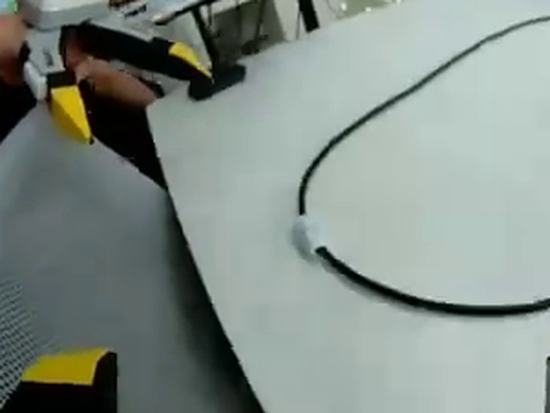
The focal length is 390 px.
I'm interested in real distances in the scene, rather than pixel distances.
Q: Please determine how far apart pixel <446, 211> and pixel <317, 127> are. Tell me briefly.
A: Around 17.7 centimeters.
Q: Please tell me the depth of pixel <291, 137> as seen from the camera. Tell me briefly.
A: 39.5 centimeters, roughly.
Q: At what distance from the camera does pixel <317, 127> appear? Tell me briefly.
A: The camera is 39.5 centimeters from pixel <317, 127>.
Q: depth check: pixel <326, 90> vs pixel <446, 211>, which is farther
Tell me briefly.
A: Pixel <326, 90>, by depth.
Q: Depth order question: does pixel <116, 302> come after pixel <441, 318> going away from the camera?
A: yes
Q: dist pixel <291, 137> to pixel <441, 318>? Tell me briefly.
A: Straight line: 24.6 centimeters.
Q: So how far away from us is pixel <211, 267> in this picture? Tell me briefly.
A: 29.5 centimeters from the camera.
